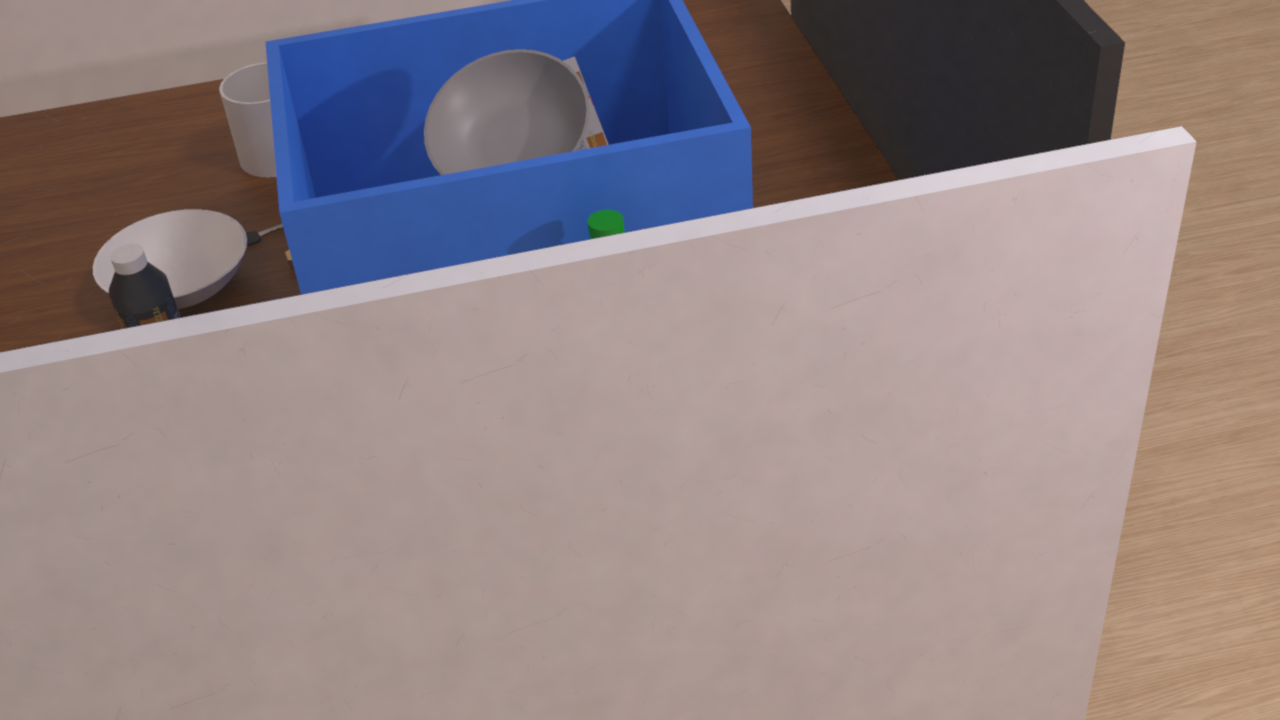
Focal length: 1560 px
Under 61 centimetres from the camera, the bowl located at 506,112?
Answer: no
depth from camera for pixel 699,101
[centimetres] Roughly is fine. Say it as you would aloud.
Answer: one hundred forty-six centimetres
Not the pixel distance, the real one: how far is the key located at 257,236 from the bowl located at 506,112? [centimetres] Roughly is fine. Say it as you would aloud.
Answer: thirty-five centimetres
Which one is farther, camera-wise: pixel 590,419 or the key located at 257,236?
Answer: the key located at 257,236
